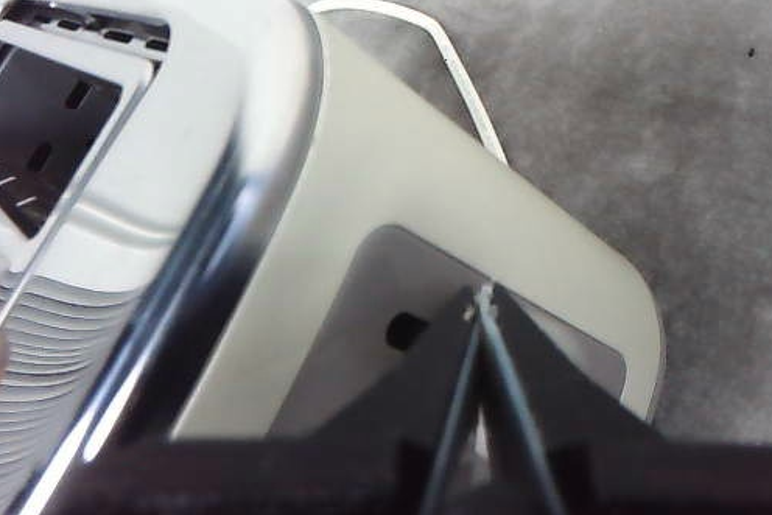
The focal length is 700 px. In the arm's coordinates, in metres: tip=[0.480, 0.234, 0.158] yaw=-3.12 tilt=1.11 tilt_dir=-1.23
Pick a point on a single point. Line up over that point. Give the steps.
Single point: pixel (480, 305)
Where the gripper would land: (719, 495)
Gap right in the image: about 0.002 m
Gap up in the image: about 0.003 m
Image right, in the arm's axes = (cos(yaw), sin(yaw)) = (cos(-3.12), sin(-3.12)) = (-1.000, -0.022)
Image up, in the arm's axes = (-sin(yaw), cos(yaw)) = (0.022, -1.000)
Move = gap right * image right + gap up * image up = 0.002 * (-1.000, -0.022) + 0.003 * (0.022, -1.000) = (-0.002, -0.003) m
New position = tip + move = (0.480, 0.234) + (-0.002, -0.003) = (0.478, 0.231) m
Length of the move = sqrt((-0.002)^2 + (-0.003)^2) = 0.004 m
Lined up before moving (within 0.02 m)? 0.004 < 0.02, so yes
